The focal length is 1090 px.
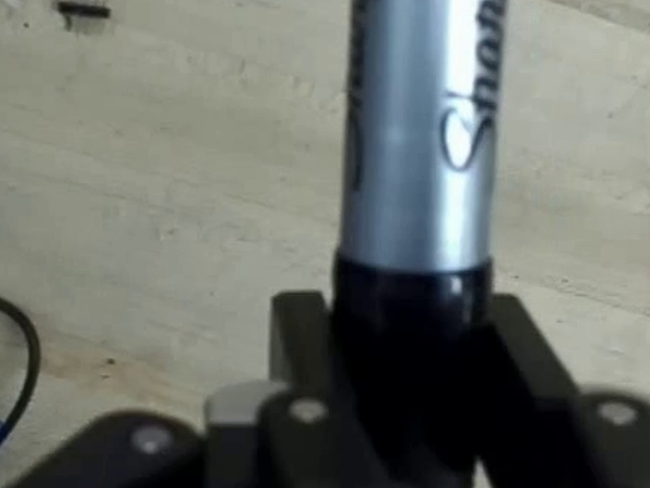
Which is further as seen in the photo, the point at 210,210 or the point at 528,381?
the point at 210,210

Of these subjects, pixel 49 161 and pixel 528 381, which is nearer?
pixel 528 381

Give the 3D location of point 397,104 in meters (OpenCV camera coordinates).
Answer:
(0.009, -0.018, 0.145)

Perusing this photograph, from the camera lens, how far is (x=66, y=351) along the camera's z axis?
1.248 ft

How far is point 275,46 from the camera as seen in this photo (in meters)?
0.324

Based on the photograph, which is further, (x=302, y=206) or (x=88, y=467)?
(x=302, y=206)

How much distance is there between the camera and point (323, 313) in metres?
0.157

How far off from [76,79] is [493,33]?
20.4cm

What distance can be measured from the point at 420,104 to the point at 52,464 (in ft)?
0.219

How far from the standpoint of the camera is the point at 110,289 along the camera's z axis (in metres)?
0.367

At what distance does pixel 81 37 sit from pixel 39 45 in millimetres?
13

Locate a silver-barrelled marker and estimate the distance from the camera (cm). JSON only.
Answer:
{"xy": [429, 14], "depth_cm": 14.1}

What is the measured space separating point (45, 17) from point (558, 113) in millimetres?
158

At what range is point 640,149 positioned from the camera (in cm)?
35.6

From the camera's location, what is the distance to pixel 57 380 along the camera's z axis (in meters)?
0.388

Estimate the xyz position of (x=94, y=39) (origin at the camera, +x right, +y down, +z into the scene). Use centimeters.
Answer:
(-6.8, -6.1, 31.8)

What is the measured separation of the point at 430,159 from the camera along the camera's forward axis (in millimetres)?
146

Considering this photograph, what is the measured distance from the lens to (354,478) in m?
0.115
